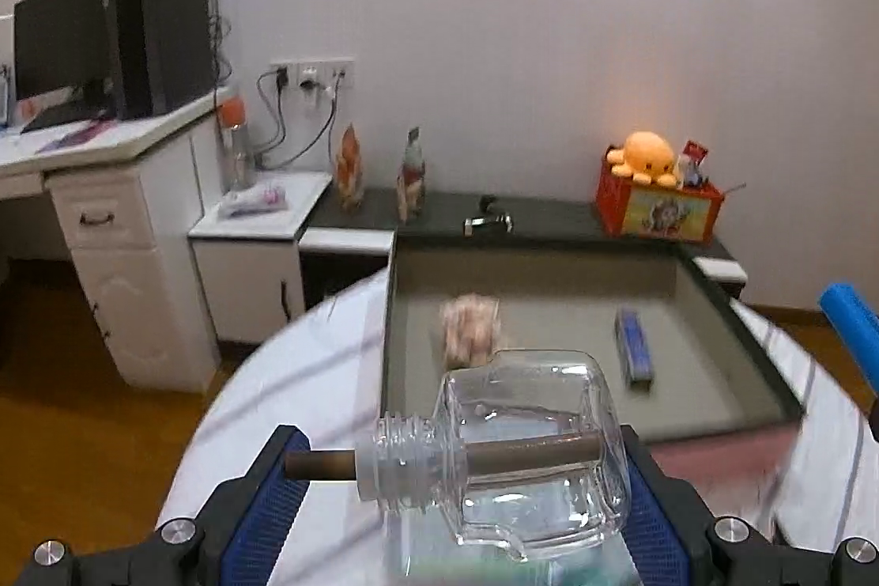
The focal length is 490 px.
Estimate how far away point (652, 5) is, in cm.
109.1
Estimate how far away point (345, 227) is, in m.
1.213
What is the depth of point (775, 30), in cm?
107.0
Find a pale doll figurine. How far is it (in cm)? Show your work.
Location: (468, 320)
Opposite edges: (443, 332), (499, 327)
Size in pixels = √((499 − 443)² + (332 − 327)²) = 56 px
Real size ≈ 4.2 cm
Distance = focal length × real size ÷ size in pixels = 490 × 4.2 ÷ 56 = 36.8 cm
